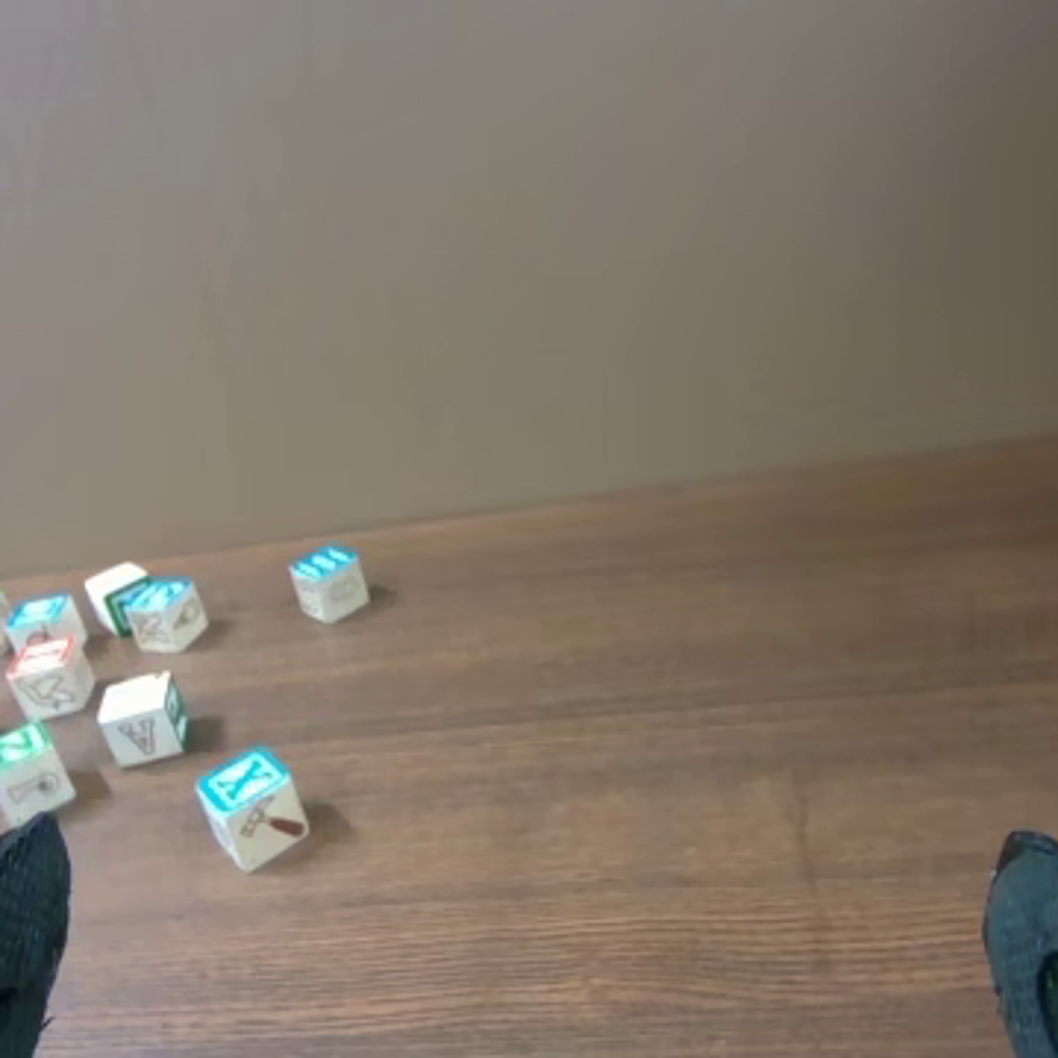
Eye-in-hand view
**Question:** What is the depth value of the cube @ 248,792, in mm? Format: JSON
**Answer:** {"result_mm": 362}

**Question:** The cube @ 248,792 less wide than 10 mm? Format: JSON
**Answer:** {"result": false}

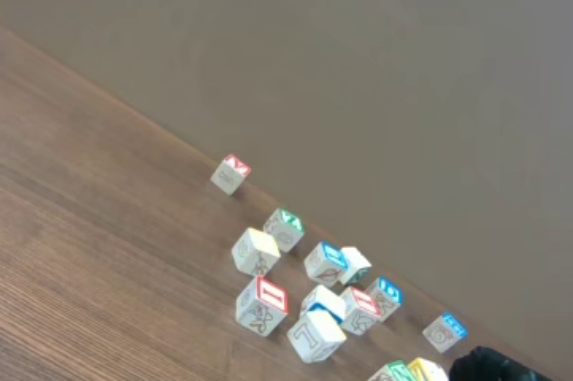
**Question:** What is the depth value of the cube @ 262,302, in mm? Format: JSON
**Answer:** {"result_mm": 402}

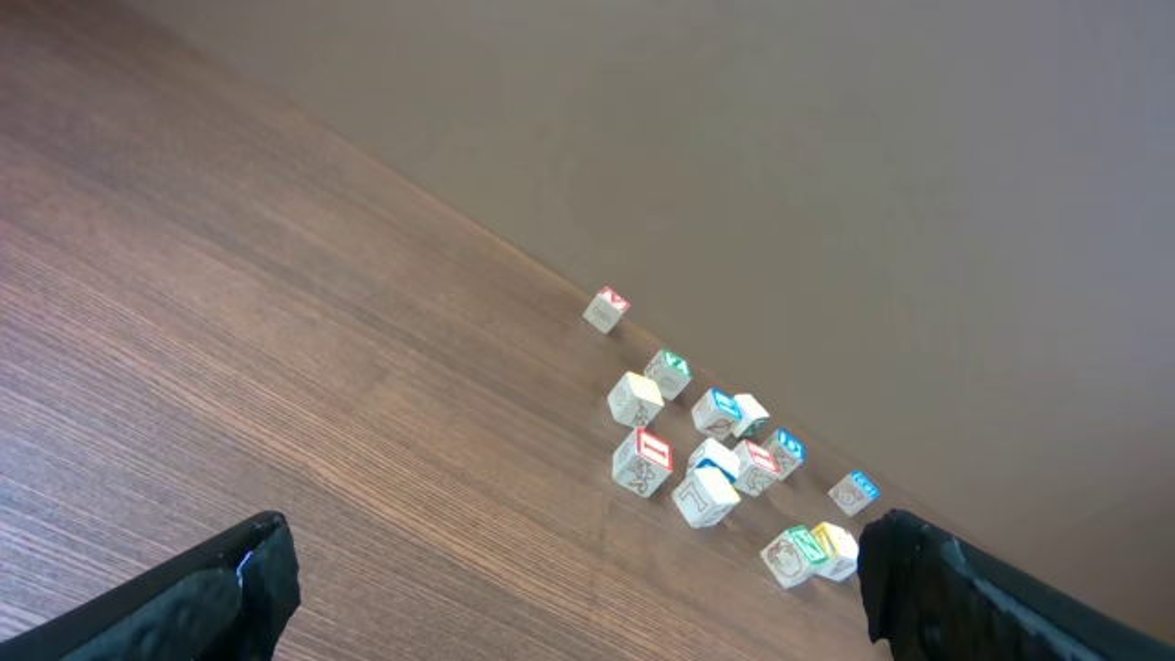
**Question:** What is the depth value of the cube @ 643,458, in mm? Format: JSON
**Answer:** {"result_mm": 402}

